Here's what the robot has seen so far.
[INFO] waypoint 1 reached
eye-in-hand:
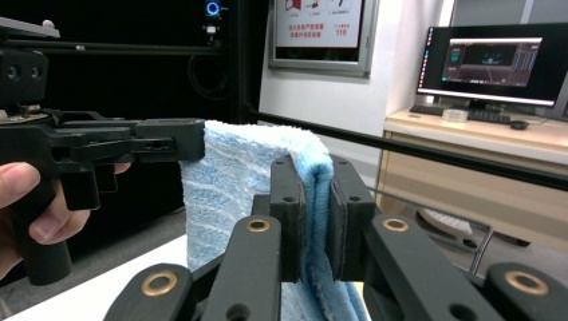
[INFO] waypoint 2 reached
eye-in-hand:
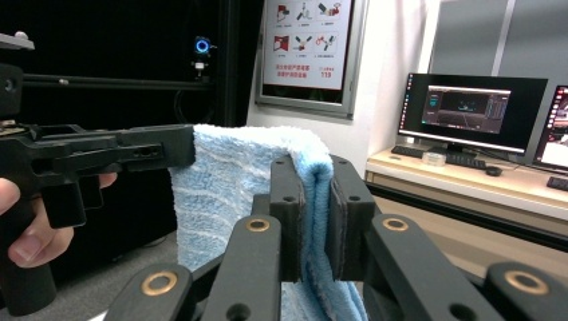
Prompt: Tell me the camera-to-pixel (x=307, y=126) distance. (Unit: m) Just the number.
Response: 1.59

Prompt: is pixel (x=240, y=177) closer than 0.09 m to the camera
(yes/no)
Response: No.

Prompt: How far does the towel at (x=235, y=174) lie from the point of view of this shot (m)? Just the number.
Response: 0.17

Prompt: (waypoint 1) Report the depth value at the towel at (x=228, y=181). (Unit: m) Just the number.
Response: 0.17

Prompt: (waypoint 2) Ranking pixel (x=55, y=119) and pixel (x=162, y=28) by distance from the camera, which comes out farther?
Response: pixel (x=162, y=28)

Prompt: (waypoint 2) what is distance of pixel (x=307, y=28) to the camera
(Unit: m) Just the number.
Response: 1.48

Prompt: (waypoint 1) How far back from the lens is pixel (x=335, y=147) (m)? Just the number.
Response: 1.63

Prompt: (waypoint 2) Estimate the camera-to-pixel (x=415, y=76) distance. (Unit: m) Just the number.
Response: 1.64

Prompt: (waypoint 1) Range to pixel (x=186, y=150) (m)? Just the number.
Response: 0.18

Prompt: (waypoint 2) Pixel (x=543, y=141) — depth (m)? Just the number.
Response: 1.30

